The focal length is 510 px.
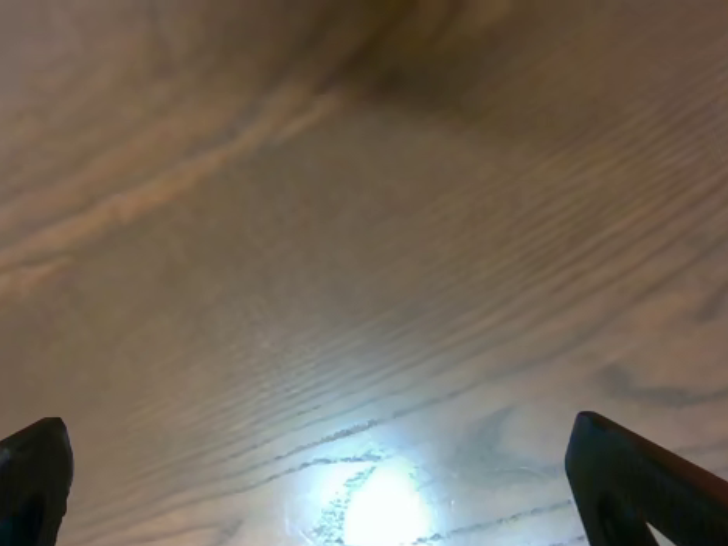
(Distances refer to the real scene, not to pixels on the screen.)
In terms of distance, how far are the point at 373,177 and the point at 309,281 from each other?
65 millimetres

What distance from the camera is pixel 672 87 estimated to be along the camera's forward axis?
255 mm

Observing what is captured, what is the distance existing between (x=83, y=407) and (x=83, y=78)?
197 millimetres

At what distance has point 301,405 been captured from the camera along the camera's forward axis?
278 mm

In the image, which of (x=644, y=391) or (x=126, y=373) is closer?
(x=644, y=391)

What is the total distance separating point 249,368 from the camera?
0.28 m

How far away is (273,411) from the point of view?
279 millimetres

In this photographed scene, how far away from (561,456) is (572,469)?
0.19 metres

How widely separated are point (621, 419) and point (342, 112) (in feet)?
0.70

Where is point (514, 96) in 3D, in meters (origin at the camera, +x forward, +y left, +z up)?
(0.262, -0.075, 0.089)

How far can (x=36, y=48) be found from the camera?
28.3cm

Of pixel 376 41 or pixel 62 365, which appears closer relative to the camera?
pixel 376 41

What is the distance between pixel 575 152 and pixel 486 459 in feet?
0.54

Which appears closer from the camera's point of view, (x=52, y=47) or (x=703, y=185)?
(x=703, y=185)

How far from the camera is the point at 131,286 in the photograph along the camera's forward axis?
11.17 inches

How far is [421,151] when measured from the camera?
0.875 feet

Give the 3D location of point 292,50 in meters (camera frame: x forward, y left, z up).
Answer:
(0.270, 0.039, 0.121)

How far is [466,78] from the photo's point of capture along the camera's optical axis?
0.26 metres

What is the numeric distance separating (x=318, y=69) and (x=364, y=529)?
0.829 feet

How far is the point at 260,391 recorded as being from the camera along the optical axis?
279mm

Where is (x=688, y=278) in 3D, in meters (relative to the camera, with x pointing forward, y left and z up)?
(0.258, -0.156, -0.003)
